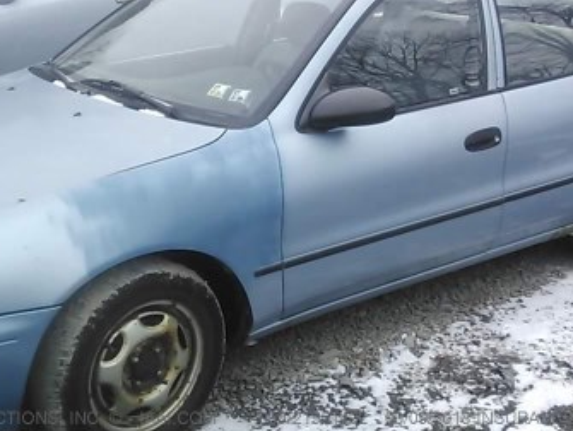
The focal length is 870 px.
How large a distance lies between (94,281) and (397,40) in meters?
1.61

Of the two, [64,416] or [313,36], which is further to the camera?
[313,36]

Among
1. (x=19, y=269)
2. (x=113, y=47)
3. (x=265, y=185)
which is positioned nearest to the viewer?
(x=19, y=269)

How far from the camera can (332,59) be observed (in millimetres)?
3244

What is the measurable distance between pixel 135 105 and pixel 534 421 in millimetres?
1854

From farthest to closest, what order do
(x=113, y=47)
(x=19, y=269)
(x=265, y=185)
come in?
(x=113, y=47), (x=265, y=185), (x=19, y=269)

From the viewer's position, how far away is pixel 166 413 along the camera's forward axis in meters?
2.91

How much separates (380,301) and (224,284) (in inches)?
49.5

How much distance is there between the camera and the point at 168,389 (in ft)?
9.52

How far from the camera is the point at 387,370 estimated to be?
3.49 m

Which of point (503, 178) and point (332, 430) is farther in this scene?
point (503, 178)

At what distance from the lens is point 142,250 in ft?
8.82

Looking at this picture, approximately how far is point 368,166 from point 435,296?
1.17m

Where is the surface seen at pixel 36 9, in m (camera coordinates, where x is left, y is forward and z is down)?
(1.54, 5.31, -1.27)

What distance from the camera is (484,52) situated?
12.3 feet

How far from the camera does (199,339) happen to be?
9.63 ft

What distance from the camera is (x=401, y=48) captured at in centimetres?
350

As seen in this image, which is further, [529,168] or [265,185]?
[529,168]

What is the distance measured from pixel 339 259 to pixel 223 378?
0.67 metres

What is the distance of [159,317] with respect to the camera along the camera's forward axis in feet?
9.26

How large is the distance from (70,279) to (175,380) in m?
0.59

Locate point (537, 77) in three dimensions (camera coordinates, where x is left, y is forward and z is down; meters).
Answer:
(-1.11, 3.92, -0.61)

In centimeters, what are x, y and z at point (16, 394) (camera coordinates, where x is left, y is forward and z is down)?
(80, 254, 53)
